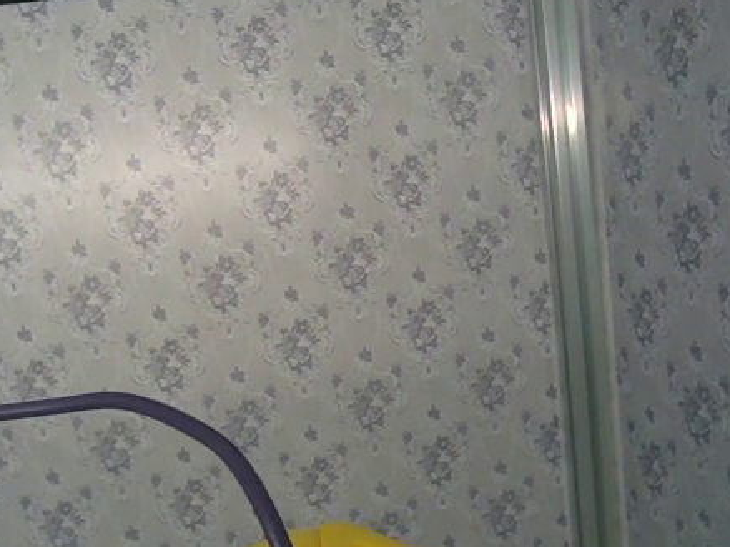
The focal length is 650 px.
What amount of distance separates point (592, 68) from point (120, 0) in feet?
1.289

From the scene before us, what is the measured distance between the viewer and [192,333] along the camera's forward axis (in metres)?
0.558

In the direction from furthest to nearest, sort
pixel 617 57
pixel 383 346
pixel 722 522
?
pixel 383 346, pixel 617 57, pixel 722 522

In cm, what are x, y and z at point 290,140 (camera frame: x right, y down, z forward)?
(-6.5, -11.4, 56.3)

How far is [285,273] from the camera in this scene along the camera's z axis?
1.869 feet

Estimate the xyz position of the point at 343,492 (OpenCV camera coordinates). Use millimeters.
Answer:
(-20, 204, 593)

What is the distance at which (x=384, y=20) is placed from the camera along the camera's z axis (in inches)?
22.48

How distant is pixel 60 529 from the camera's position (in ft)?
1.790

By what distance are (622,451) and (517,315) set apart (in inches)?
6.01

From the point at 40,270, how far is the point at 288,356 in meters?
0.225

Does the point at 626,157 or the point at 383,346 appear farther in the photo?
the point at 383,346

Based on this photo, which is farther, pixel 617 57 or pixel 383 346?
pixel 383 346

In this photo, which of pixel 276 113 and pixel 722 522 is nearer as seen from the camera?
pixel 722 522

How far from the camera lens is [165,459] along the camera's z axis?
0.560m

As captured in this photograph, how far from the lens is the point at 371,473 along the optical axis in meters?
0.597

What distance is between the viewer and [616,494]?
1.976 feet

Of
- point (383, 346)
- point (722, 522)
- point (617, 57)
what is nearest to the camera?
point (722, 522)

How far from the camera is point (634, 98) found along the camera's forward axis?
1.694 ft

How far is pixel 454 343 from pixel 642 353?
15.6 centimetres

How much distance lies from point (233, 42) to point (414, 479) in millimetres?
422

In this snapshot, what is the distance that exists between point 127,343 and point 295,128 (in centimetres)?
23.6

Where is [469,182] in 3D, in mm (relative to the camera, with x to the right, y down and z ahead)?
(92, -81, 595)

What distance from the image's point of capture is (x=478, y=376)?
61.0 centimetres
